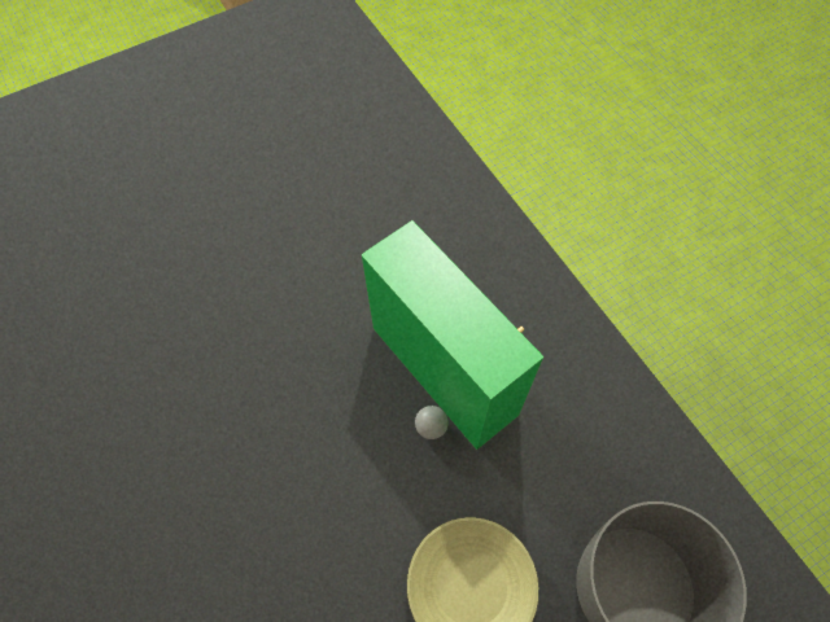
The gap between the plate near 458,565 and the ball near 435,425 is 97 mm.
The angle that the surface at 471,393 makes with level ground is 90 degrees.
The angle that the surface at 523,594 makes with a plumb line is 52 degrees.
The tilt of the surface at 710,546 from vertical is 3 degrees.
